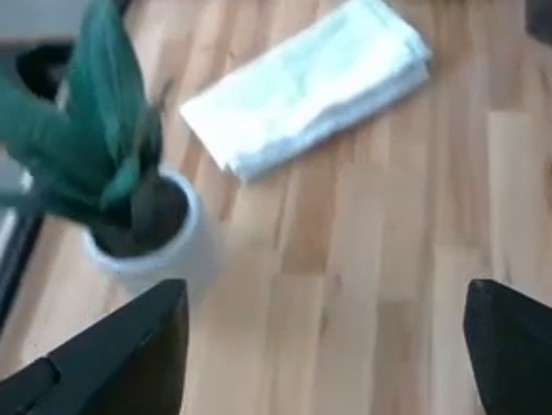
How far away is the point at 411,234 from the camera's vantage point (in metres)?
0.52

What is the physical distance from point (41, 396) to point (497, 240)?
0.48 metres

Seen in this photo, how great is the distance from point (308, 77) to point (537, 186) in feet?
0.78

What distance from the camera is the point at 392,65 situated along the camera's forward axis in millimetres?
594

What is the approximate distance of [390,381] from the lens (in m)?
0.47

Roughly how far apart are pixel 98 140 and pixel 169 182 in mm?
88

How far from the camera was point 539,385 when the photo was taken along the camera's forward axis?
82 mm

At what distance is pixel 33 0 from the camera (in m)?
2.40

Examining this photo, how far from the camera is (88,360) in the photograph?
7.3 cm

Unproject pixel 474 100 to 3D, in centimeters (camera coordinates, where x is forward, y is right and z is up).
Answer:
(57.8, 18.7, 10.1)

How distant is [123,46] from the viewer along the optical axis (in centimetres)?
42.8

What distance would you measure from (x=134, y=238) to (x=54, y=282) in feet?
0.45

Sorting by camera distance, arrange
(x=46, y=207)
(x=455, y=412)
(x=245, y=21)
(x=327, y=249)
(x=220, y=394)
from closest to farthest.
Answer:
(x=46, y=207)
(x=455, y=412)
(x=220, y=394)
(x=327, y=249)
(x=245, y=21)

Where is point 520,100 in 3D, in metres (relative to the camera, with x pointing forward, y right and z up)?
(0.567, 0.226, 0.099)

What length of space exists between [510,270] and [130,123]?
1.023 ft

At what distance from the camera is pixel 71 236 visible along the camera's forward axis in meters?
0.59

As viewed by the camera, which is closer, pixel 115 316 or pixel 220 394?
pixel 115 316

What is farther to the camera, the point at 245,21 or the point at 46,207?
the point at 245,21

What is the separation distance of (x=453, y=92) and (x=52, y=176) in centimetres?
37.3

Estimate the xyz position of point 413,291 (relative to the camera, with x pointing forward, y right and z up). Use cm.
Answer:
(49.4, 11.0, -6.7)

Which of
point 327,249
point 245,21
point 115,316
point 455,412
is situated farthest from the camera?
point 245,21

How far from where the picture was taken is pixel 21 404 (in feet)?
0.21

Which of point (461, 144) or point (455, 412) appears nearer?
point (455, 412)
